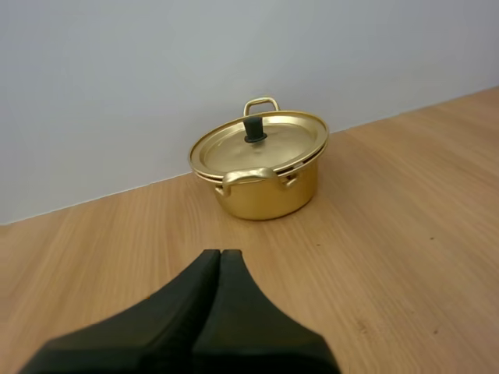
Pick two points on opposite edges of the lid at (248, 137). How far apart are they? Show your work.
Physical span ≈ 16.7 cm
Edge pixels: (197, 141), (328, 131)
Span in the image = √((328 − 197)² + (141 − 131)²) = 131 px
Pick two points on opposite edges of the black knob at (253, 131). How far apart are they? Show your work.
Physical span ≈ 2.8 cm
Edge pixels: (250, 118), (256, 141)
Span in the image = √((256 − 250)² + (141 − 118)²) = 24 px
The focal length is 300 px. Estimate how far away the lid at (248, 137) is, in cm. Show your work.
Depth = focal length × physical span / span in the image = 300 × 16.7 / 131 = 38.2 cm
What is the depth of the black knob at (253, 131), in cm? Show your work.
Depth = focal length × physical span / span in the image = 300 × 2.8 / 24 = 35.0 cm
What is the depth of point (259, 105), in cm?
45.3
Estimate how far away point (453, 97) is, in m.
0.530
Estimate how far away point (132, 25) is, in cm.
37.5
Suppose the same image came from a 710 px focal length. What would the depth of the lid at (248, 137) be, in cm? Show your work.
Depth = focal length × physical span / span in the image = 710 × 16.7 / 131 = 90.5 cm
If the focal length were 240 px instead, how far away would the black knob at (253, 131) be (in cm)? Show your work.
Depth = focal length × physical span / span in the image = 240 × 2.8 / 24 = 28.0 cm
